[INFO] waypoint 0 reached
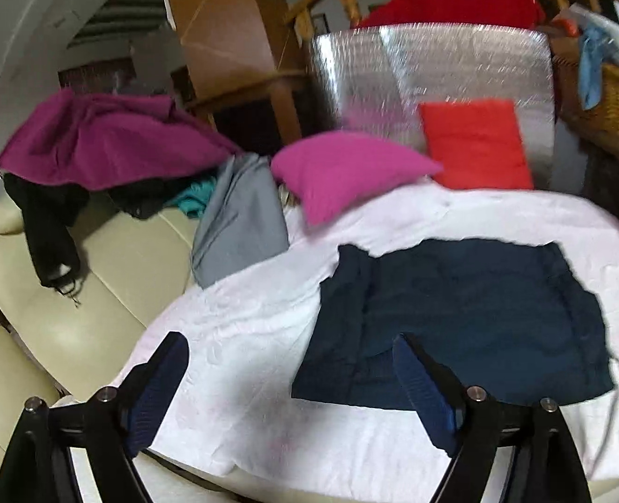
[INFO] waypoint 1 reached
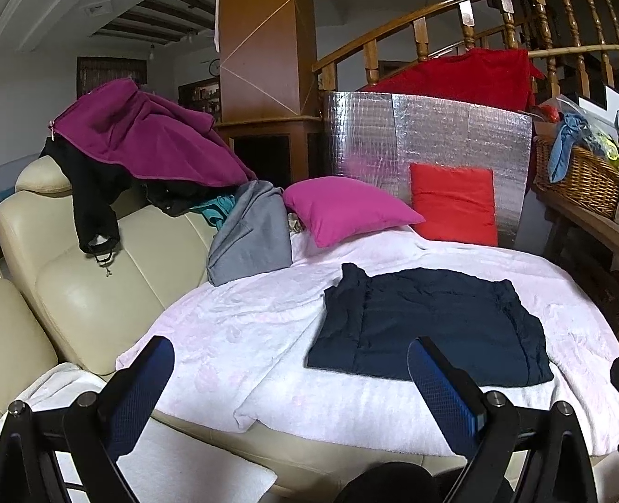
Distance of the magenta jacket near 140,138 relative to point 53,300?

0.488 m

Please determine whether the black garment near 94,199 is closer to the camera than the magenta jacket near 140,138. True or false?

true

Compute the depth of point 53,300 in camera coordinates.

0.444 m

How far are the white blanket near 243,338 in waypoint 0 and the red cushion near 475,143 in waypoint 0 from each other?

1.016 m

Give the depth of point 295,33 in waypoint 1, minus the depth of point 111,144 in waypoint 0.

0.431 m

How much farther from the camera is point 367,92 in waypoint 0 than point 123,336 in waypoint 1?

0.520 m

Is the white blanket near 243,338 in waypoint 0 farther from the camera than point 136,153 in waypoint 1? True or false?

false

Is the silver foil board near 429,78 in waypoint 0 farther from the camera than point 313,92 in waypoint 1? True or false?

false

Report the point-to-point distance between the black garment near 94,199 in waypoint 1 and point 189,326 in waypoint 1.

0.390 m

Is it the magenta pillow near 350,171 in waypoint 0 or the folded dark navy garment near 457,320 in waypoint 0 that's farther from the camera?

the magenta pillow

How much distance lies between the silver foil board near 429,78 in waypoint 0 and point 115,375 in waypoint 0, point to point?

1.441 m

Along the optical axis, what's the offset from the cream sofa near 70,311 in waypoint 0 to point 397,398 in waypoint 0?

-0.132 m

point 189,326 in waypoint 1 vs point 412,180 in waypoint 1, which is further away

point 412,180 in waypoint 1

